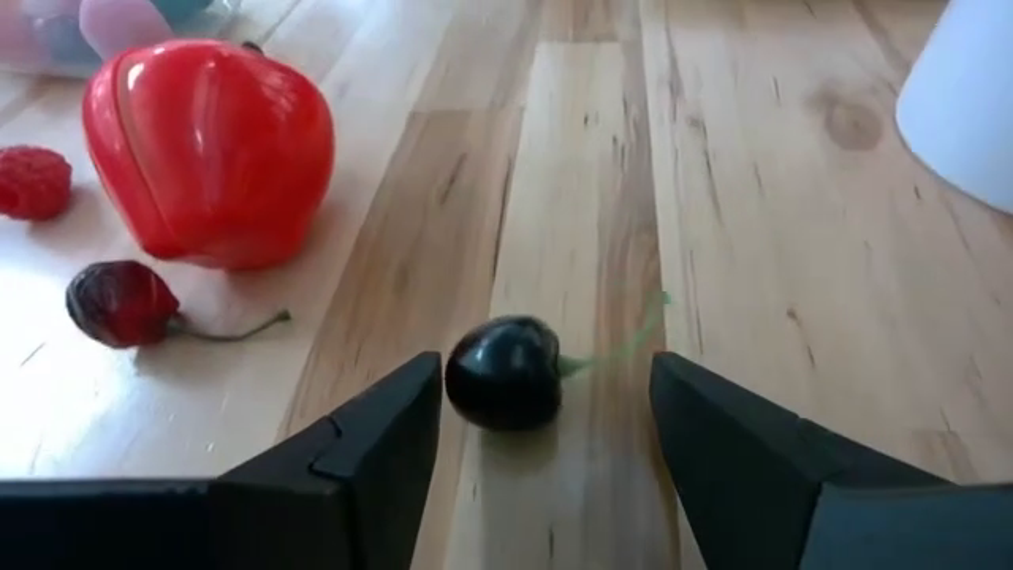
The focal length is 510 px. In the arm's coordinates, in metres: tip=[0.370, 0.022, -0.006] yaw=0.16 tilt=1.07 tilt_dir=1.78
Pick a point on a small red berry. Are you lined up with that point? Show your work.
Small red berry: pixel (34, 167)
Where the gripper would land, going straight down: (557, 378)
Gap right in the picture ≈ -0.165 m
Gap up in the picture ≈ 0.082 m
Picture right, in the arm's axes = (cos(yaw), sin(yaw)) = (cos(0.16), sin(0.16)) = (0.987, 0.159)
Picture up, in the arm's axes = (-sin(yaw), cos(yaw)) = (-0.159, 0.987)
Move = gap right × picture right + gap up × picture up = -0.165 × (0.987, 0.159) + 0.082 × (-0.159, 0.987) = (-0.176, 0.055) m
Goal = tip + move = (0.370, 0.022) + (-0.176, 0.055) = (0.194, 0.077) m
Length of the move = √((-0.176)² + 0.055²) = 0.184 m
Lined up (within 0.02 m)? 0.184 ≥ 0.02, so no
